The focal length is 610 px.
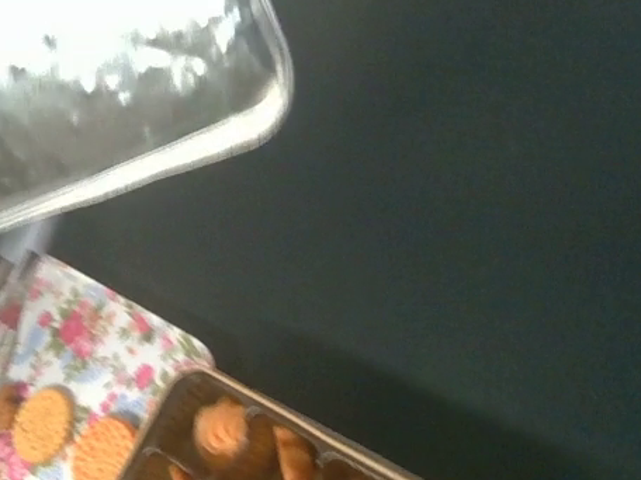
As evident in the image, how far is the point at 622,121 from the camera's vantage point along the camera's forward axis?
0.343m

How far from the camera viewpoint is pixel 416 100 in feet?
1.295

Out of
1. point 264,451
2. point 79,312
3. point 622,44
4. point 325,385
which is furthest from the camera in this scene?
point 79,312

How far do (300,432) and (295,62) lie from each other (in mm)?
280

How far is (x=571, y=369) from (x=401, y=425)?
0.081m

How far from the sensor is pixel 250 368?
0.357 m

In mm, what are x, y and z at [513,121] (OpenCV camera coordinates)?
(107, -67, 365)

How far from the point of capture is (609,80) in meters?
0.356

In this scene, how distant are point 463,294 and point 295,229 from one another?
0.109 m

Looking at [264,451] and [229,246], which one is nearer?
[264,451]

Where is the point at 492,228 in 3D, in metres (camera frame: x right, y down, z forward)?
(0.089, -0.007, 0.342)

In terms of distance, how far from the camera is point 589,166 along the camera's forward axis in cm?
33.8

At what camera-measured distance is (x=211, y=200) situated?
0.421m

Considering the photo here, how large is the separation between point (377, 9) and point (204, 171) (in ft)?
0.555

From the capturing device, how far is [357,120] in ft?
1.329

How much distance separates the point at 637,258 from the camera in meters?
0.312

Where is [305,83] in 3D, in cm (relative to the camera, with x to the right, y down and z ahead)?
(-1.2, -11.2, 43.6)

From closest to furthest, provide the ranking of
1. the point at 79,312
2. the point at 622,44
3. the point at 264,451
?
the point at 264,451
the point at 622,44
the point at 79,312

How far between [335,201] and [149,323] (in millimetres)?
142

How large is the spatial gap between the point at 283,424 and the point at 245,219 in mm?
154

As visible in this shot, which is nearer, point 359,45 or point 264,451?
point 264,451

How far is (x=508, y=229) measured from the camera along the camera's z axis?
0.339 meters
